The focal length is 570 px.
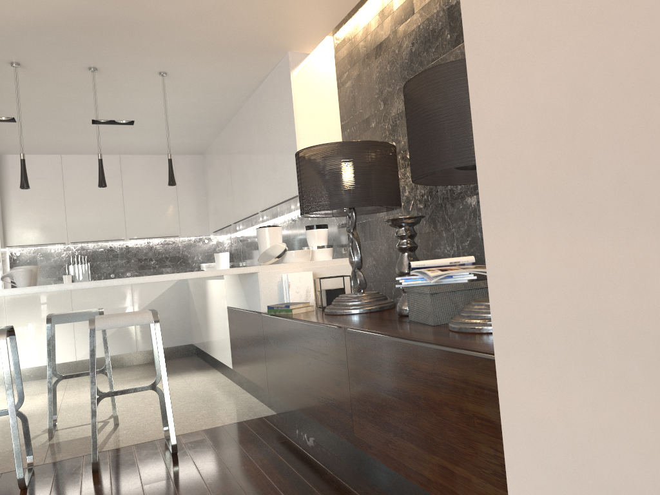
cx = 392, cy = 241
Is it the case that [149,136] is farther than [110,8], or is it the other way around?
[149,136]

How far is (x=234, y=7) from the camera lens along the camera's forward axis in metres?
3.28

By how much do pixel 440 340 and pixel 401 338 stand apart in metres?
0.20

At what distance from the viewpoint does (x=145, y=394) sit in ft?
15.9

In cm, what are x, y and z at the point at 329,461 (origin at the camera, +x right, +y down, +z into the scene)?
(-31, 109, 280)

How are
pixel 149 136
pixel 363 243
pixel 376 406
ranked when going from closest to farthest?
1. pixel 376 406
2. pixel 363 243
3. pixel 149 136

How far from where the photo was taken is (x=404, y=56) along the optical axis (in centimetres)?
330

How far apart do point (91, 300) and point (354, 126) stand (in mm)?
4191

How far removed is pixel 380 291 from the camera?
379 centimetres

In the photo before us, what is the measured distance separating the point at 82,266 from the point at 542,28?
22.8ft

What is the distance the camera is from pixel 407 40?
10.7ft

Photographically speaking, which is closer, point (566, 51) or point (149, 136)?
point (566, 51)

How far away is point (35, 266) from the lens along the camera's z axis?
358cm

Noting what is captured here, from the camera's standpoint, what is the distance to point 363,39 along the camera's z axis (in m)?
3.76

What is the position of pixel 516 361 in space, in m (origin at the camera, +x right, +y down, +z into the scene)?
(0.24, 0.23, 1.10)

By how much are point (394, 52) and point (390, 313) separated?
1570mm

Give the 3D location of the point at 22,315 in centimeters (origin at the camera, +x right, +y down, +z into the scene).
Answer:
(-396, 79, 606)

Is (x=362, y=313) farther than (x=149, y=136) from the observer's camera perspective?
No

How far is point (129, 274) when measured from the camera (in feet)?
23.2

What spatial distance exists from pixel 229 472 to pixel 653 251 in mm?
2530

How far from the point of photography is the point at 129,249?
712 centimetres

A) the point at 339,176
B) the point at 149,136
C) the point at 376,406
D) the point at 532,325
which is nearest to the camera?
the point at 532,325

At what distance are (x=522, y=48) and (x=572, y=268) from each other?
1.35ft
